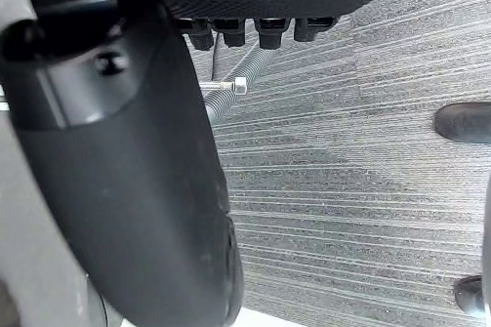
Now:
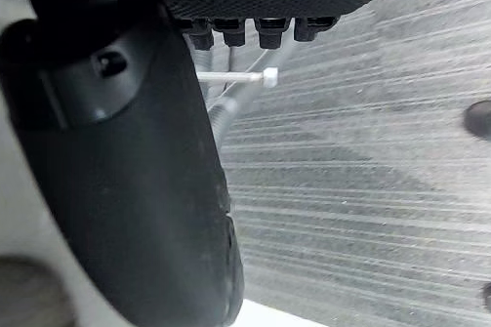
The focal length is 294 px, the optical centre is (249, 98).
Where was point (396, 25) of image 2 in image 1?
[370, 32]
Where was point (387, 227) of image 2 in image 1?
[363, 228]
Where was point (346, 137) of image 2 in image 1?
[324, 140]
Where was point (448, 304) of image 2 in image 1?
[421, 301]
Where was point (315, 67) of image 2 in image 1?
[294, 72]
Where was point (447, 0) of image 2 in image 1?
[417, 8]
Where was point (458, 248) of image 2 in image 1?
[430, 246]
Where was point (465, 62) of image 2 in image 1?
[434, 67]
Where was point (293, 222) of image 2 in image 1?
[274, 224]
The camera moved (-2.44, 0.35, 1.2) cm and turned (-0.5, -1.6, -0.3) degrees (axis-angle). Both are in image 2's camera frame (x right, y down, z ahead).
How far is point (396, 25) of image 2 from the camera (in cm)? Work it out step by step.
Match in image 1: (370, 32)
Lens distortion: small
Corrected for the turn = (370, 32) rotated by (0.5, 1.6, 0.3) degrees = (380, 29)
Shift in x = 380 - 396 = -16 px
Pixels from centre = 380 - 249 = 131 px
Depth = (focal length × move right - pixels from centre × move ahead) / shift = (294 × (-2.44) - 131 × 1.2) / (-16) = (-717.36 - 157.2) / (-16) = -874.56 / (-16) = 54.7 cm
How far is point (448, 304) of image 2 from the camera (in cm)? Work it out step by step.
Match in image 1: (421, 301)
Lens distortion: small
Corrected for the turn = (421, 301) rotated by (0.5, 1.6, 0.3) degrees = (430, 302)
Shift in x = 430 - 448 = -18 px
Pixels from centre = 430 - 249 = 181 px
Depth = (focal length × move right - pixels from centre × move ahead) / shift = (294 × (-2.44) - 181 × 1.2) / (-18) = (-717.36 - 217.2) / (-18) = -934.56 / (-18) = 51.9 cm
